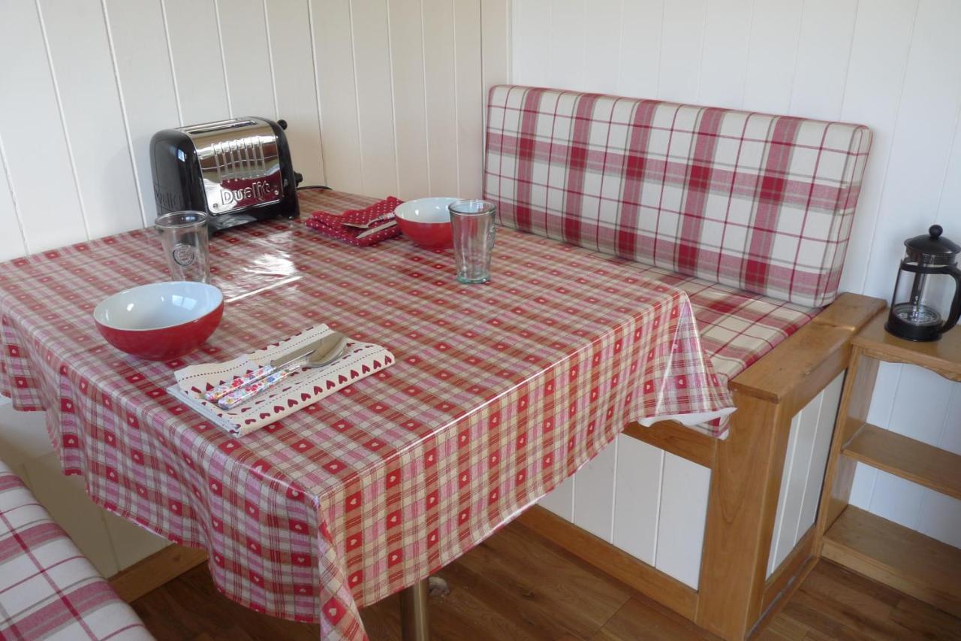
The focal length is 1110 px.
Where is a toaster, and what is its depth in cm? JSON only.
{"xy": [225, 171], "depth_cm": 192.2}
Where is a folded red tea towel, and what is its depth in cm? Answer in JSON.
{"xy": [359, 223], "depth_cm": 189.9}
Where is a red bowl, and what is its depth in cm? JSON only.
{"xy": [161, 318], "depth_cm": 156.2}
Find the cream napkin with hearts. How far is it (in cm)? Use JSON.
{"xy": [281, 391], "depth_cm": 138.7}
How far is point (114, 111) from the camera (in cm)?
193.4
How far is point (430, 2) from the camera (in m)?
2.418
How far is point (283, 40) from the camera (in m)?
2.156
